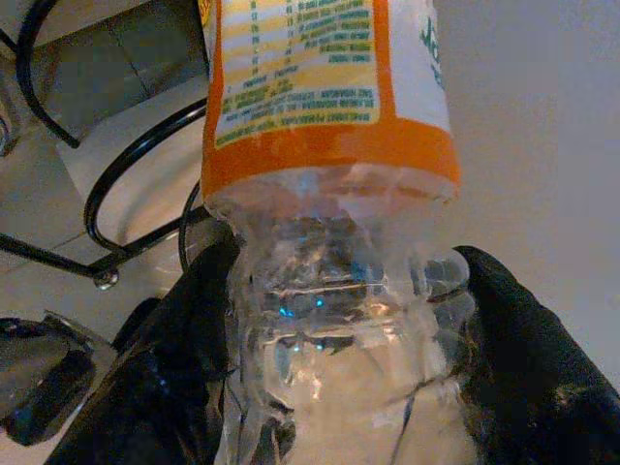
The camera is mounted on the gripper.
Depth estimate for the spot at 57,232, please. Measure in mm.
670
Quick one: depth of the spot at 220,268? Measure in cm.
8.2
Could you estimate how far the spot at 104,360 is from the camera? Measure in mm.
415
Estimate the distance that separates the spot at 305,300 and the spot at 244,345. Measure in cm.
1.5
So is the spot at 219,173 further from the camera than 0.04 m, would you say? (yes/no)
Yes
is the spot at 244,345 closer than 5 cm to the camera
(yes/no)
No
